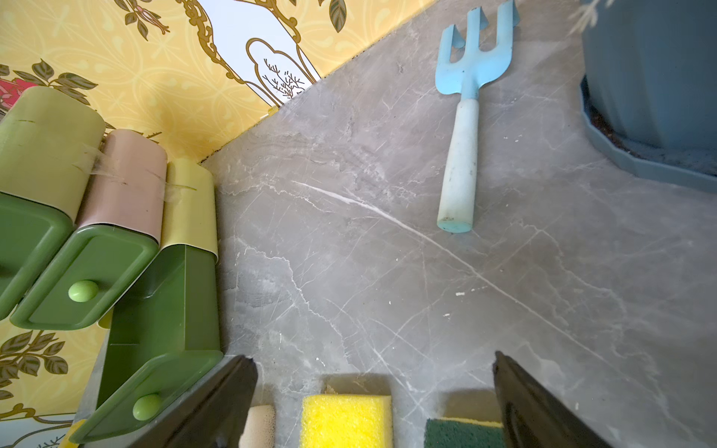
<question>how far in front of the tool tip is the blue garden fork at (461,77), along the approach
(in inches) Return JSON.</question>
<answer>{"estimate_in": 7.5}</answer>
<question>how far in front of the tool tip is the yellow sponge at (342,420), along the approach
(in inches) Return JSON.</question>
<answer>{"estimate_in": 1.7}</answer>
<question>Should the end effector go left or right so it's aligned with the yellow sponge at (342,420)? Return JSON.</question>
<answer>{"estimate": "left"}</answer>
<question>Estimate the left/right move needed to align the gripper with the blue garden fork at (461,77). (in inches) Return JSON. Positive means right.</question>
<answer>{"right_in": 3.2}</answer>
